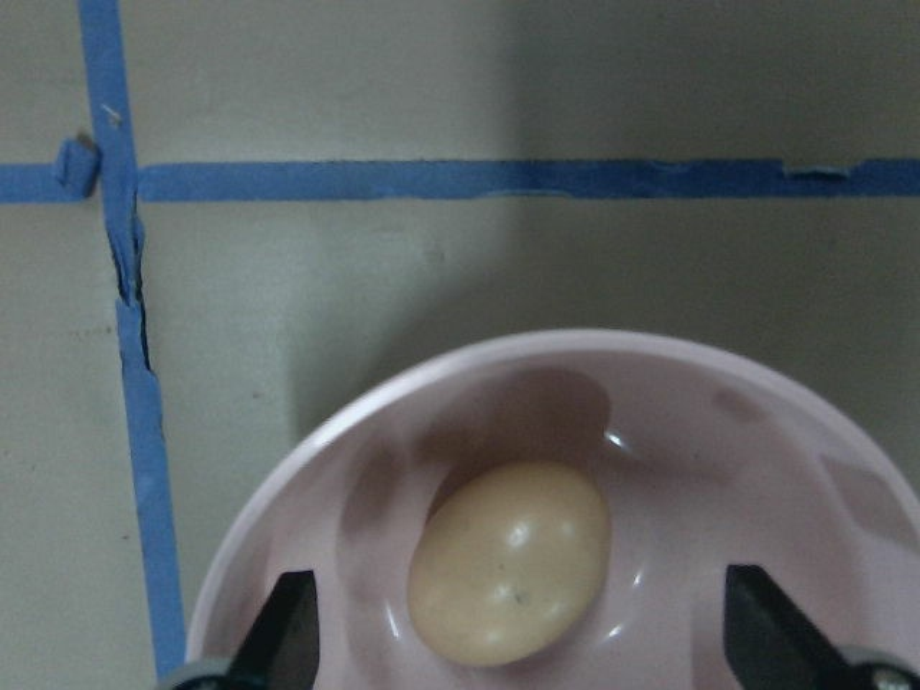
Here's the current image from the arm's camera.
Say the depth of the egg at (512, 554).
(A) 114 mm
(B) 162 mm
(B)

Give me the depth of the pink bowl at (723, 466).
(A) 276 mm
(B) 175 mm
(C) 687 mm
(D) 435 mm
(B)

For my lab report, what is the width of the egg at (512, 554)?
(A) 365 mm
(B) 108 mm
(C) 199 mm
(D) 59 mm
(D)

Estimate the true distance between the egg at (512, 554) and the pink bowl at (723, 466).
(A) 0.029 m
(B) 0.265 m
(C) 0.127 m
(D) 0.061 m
(D)

